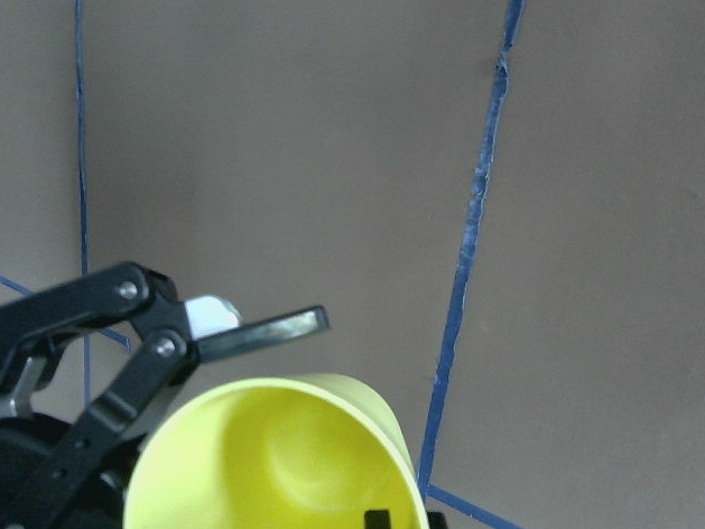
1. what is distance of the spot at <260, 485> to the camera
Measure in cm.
19.3 cm
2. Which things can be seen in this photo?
A yellow cup-like container, a black mechanical gripper, and strips of blue tape on a grey-brown surface.
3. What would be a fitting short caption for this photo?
Gripper beside a yellow cup
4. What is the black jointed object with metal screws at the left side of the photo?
It is part of a robotic or hand-held gripper.
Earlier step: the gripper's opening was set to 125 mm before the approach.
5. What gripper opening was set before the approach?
125 mm
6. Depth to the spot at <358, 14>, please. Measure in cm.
33.0 cm
